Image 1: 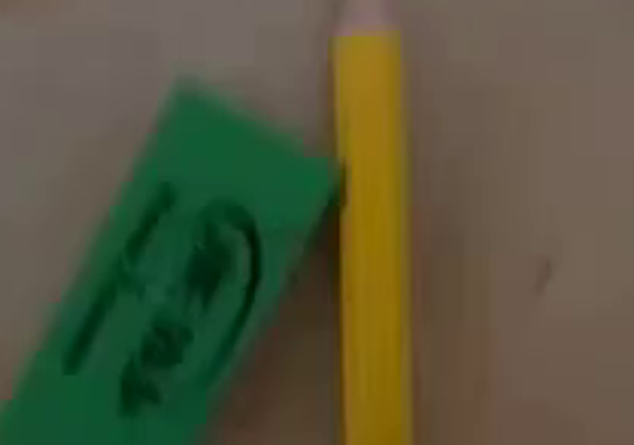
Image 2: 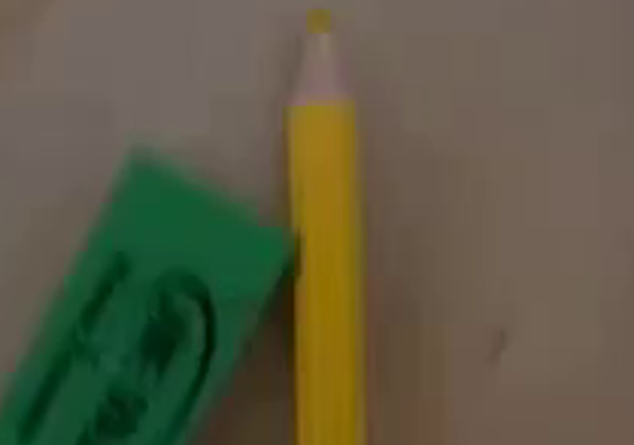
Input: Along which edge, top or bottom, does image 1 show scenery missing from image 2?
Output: Bottom.
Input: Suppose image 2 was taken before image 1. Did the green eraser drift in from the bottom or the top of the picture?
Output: The bottom.
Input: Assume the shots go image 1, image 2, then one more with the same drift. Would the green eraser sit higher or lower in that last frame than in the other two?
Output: Lower.
